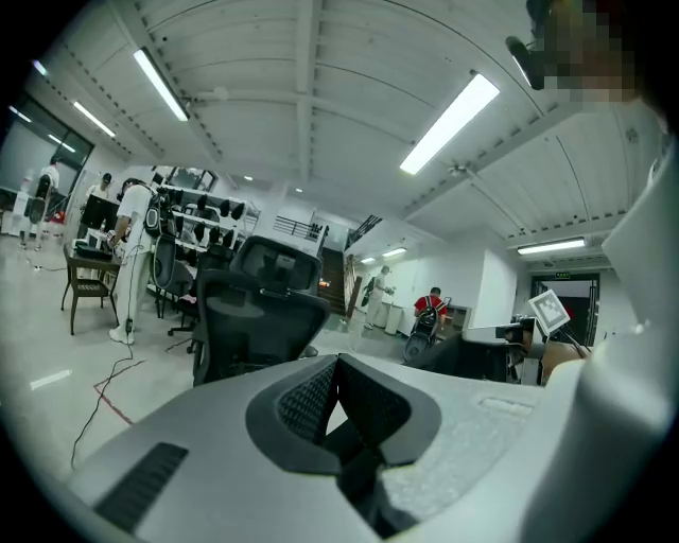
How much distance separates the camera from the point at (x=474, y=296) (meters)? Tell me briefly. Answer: That's 2.31m.
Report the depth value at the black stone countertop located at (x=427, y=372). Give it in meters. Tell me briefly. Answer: I don't see any black stone countertop in this image.
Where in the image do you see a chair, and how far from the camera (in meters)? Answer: (x=255, y=307), 0.53m
